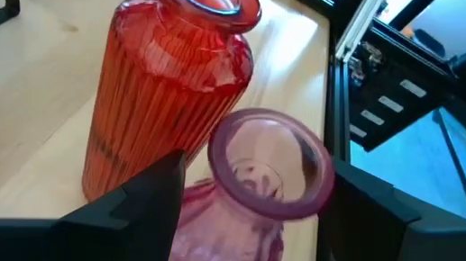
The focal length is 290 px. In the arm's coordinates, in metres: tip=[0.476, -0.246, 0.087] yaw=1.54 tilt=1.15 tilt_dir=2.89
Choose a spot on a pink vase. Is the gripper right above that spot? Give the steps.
Pink vase: pixel (269, 166)
Where the gripper would land: (244, 160)
Error right in the picture ≈ -0.005 m (as if seen from straight overhead; perspective puts the point's pixel right of the landing spot)
Error up in the picture ≈ -0.014 m
Picture right, in the arm's axes = (cos(yaw), sin(yaw)) = (cos(1.54), sin(1.54)) = (0.031, 1.000)
Picture up, in the arm's axes = (-sin(yaw), cos(yaw)) = (-1.000, 0.031)
Move = error right × picture right + error up × picture up = -0.005 × (0.031, 1.000) + (-0.014) × (-1.000, 0.031) = (0.014, -0.005) m
New position = tip + move = (0.476, -0.246) + (0.014, -0.005) = (0.490, -0.251) m
Distance to move = √(0.014² + (-0.005)²) = 0.015 m
Lined up (within 0.02 m)? 0.015 < 0.02, so yes
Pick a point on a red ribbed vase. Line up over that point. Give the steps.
Red ribbed vase: pixel (167, 88)
Where the gripper would land: (244, 160)
Error right in the picture ≈ -0.038 m
Error up in the picture ≈ 0.002 m
Picture right, in the arm's axes = (cos(yaw), sin(yaw)) = (cos(1.54), sin(1.54)) = (0.031, 1.000)
Picture up, in the arm's axes = (-sin(yaw), cos(yaw)) = (-1.000, 0.031)
Move = error right × picture right + error up × picture up = -0.038 × (0.031, 1.000) + 0.002 × (-1.000, 0.031) = (-0.003, -0.038) m
New position = tip + move = (0.476, -0.246) + (-0.003, -0.038) = (0.473, -0.284) m
Distance to move = √((-0.003)² + (-0.038)²) = 0.038 m
Lined up to begin with (within 0.02 m)? 0.038 ≥ 0.02, so no
